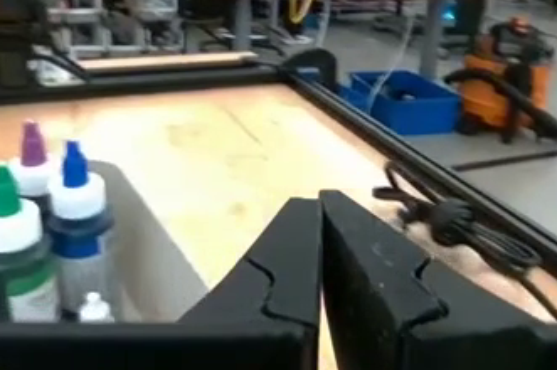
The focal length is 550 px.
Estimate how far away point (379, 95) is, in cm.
278.9
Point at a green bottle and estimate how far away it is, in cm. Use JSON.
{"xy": [17, 271], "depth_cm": 25.5}
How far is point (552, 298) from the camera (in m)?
0.358
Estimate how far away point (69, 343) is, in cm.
3.4
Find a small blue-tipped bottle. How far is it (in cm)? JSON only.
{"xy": [81, 222], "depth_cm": 28.2}
